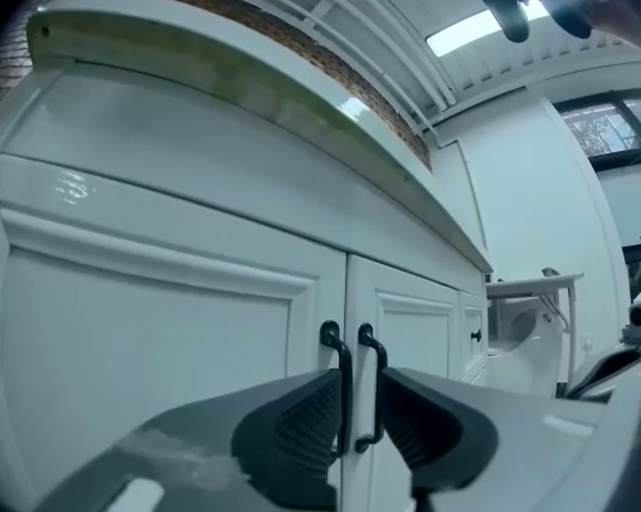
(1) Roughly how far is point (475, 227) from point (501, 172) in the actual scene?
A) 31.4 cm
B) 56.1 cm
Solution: B
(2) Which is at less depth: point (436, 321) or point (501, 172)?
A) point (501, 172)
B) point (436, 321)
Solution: B
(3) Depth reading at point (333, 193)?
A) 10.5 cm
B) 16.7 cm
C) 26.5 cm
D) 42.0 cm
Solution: B
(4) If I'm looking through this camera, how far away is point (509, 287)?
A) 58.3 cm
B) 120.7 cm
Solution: A
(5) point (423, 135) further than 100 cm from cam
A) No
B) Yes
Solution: B
